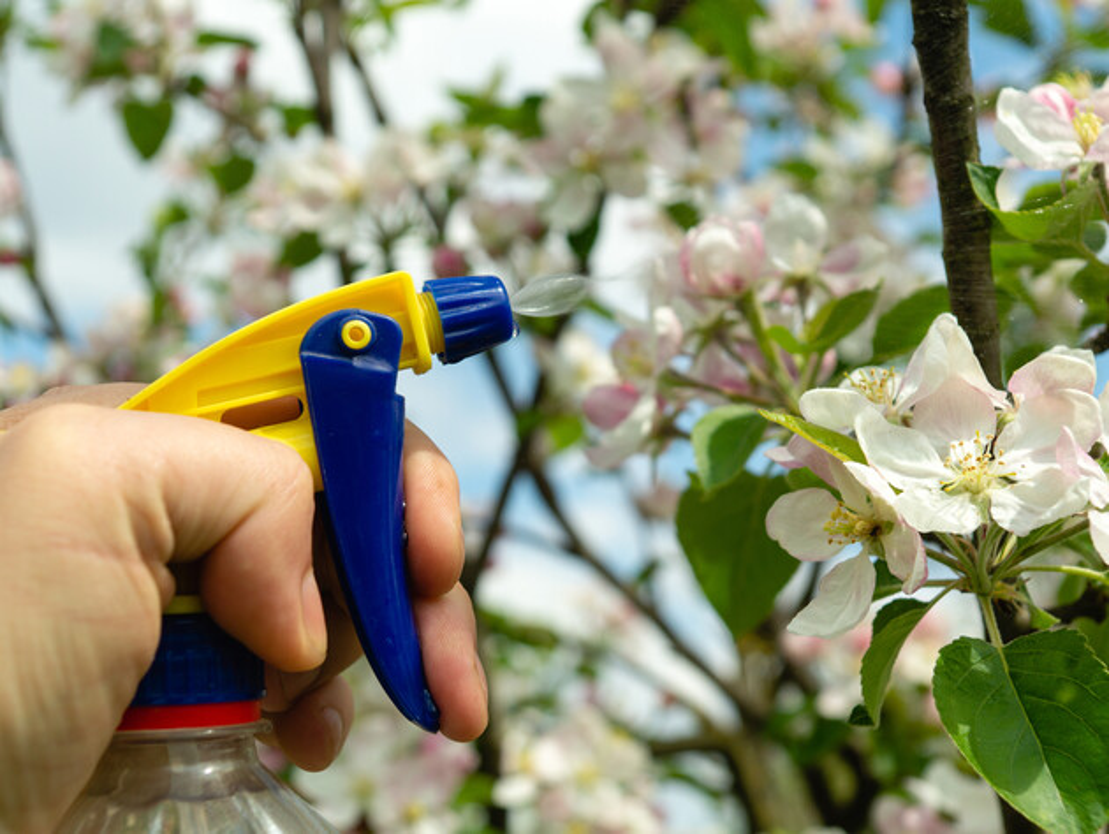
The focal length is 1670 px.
Prompt: Could you tell me how long the blue trigger lever is in the real world?
Response: Around 0.086 m

Prompt: How far is the apple blossom cluster @ (727, 321) located from the blue trigger lever @ (367, 490)?
Response: Around 0.173 m

Prompt: What's the physical length of the apple blossom cluster @ (727, 321)?
Response: Around 0.102 m

Prompt: Give the depth of the apple blossom cluster @ (727, 321) relative to the camera.
Response: Around 0.489 m

Prompt: Distance between the green leaf @ (734, 548) and the yellow plastic sprayer housing @ (273, 365) please
Response: Around 0.169 m

